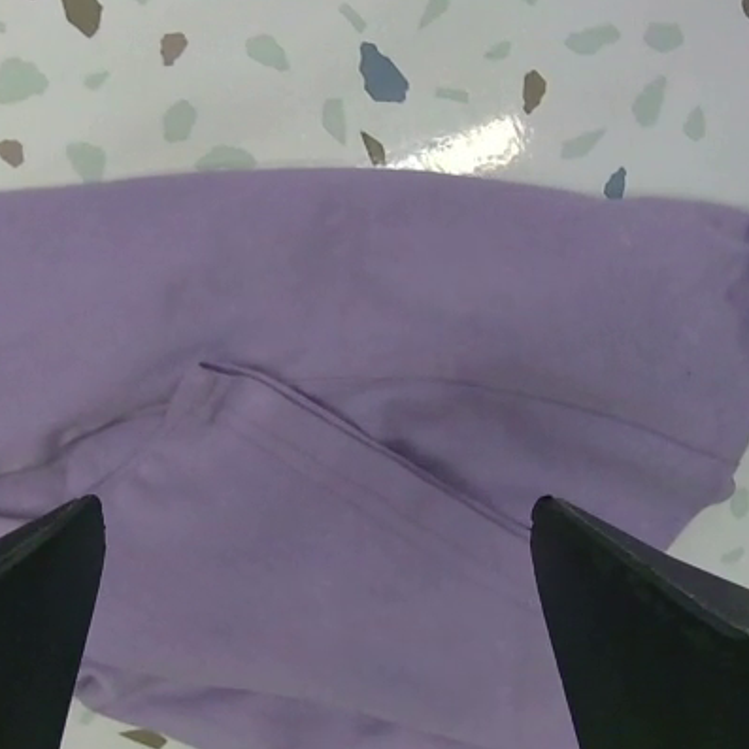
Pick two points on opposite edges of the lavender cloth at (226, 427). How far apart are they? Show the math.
Actual size ≈ 21.1 cm
Edges: (193, 741), (254, 173)
Apparent size = √((254 - 193)² + (741 - 173)²) = 571 px
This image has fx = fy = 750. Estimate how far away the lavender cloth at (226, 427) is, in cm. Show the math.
Distance from the camera = focal length × actual size / apparent size = 750 × 21.1 / 571 = 27.7 cm
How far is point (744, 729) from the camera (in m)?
0.08
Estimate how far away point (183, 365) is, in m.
0.26
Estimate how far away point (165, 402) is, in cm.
26.6
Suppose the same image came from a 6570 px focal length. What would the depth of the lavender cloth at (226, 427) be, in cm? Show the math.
Distance from the camera = focal length × actual size / apparent size = 6570 × 21.1 / 571 = 242.8 cm
